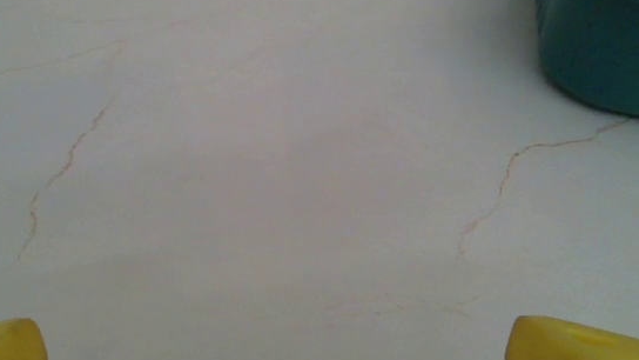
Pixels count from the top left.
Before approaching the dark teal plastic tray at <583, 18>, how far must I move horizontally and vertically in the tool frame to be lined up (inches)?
right 5.4 / up 1.8
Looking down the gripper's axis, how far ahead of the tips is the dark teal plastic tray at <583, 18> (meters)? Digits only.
0.142
